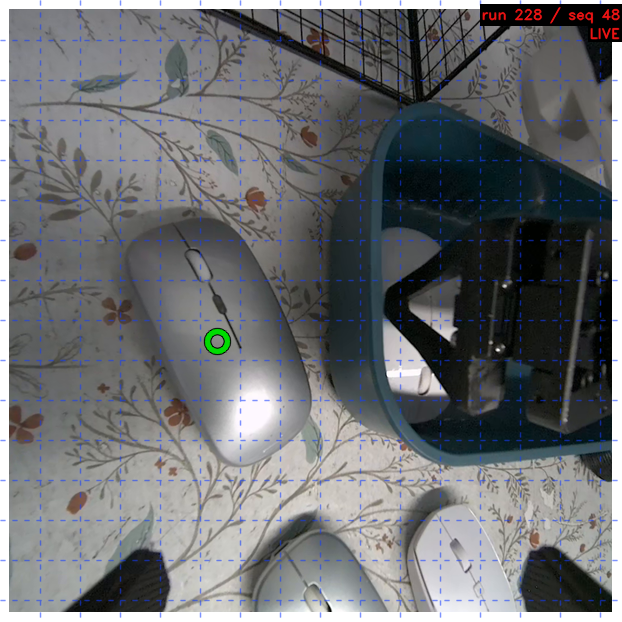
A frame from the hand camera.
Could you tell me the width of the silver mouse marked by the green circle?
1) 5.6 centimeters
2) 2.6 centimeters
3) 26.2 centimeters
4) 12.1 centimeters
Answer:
1)
